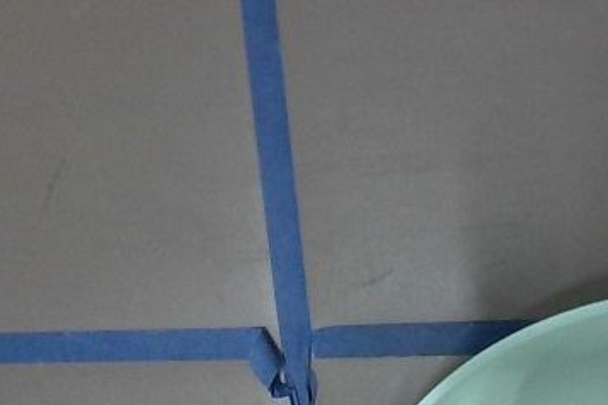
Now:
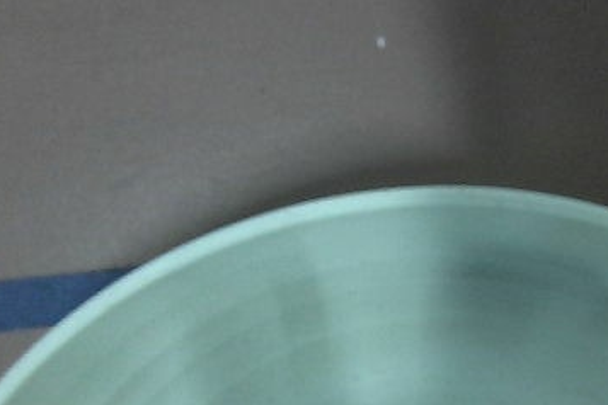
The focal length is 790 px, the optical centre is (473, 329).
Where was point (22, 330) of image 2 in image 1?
[417, 357]
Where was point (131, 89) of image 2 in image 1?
[506, 207]
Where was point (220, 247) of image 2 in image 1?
[572, 320]
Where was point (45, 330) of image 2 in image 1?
[429, 357]
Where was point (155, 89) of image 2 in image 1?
[521, 207]
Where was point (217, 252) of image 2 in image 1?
[569, 323]
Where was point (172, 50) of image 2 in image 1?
[535, 183]
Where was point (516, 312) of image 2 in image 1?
out of view
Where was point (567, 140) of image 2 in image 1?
out of view
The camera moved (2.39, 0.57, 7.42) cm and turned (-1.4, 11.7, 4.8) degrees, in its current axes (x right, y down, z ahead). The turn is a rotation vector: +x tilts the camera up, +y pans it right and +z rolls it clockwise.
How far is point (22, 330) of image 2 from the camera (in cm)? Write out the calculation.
Match in image 1: (417, 357)
Lens distortion: small
With the camera's turn undone = (417, 357) rotated by (1.4, -11.7, -4.8) degrees = (252, 350)
Disparity in x = 252 - 22 = 230 px
Pixels from centre = 252 - 473 = -221 px
Depth = (focal length * move right - pixels from centre * move ahead) / disparity = (790 * 2.39 - (-221) * 7.42) / 230 = (1888.1 - (-1639.82)) / 230 = 3527.92 / 230 = 15.3 cm
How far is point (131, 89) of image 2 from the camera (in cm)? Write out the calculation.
Match in image 1: (506, 207)
Lens distortion: small
With the camera's turn undone = (506, 207) rotated by (1.4, -11.7, -4.8) degrees = (332, 190)
Disparity in x = 332 - 131 = 201 px
Pixels from centre = 332 - 473 = -141 px
Depth = (focal length * move right - pixels from centre * move ahead) / disparity = (790 * 2.39 - (-141) * 7.42) / 201 = (1888.1 - (-1046.22)) / 201 = 2934.32 / 201 = 14.6 cm
